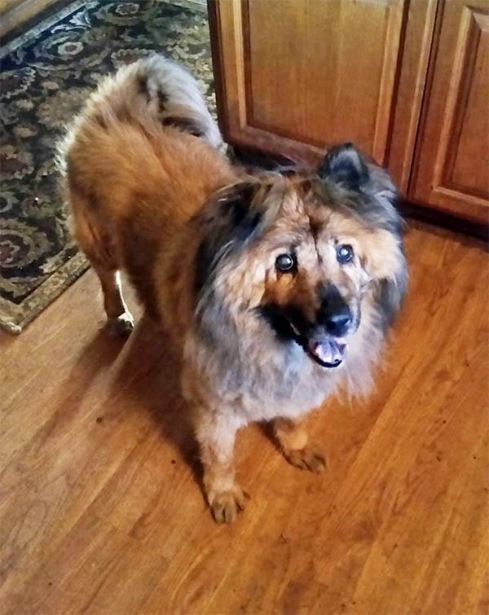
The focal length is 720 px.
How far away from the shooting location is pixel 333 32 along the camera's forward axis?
181cm

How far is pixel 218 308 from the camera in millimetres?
1189

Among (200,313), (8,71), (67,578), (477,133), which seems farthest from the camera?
(8,71)

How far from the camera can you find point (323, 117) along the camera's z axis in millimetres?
2014

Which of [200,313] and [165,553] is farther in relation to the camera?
[165,553]

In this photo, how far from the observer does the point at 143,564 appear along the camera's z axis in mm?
1516

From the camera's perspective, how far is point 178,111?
1569mm

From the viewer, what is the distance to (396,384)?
1790 mm

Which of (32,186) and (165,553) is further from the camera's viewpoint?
(32,186)

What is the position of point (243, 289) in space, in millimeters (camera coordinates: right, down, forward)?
(-2, -29, 1157)

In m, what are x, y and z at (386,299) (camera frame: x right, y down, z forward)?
(0.26, -0.02, 1.32)

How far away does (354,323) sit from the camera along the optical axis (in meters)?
1.18

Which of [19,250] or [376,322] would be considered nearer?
[376,322]

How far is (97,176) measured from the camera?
1530 mm

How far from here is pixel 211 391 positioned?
1.38 meters

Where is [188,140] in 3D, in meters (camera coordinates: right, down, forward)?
(-0.12, -0.36, 1.54)

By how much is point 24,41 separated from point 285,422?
200cm

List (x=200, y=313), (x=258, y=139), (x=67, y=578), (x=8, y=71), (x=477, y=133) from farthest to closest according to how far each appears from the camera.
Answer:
(x=8, y=71), (x=258, y=139), (x=477, y=133), (x=67, y=578), (x=200, y=313)

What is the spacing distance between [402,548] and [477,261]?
0.89m

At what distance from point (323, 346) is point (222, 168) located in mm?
471

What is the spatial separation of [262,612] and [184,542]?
0.72ft

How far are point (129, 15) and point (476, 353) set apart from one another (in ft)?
6.41

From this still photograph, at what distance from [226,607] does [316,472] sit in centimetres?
36
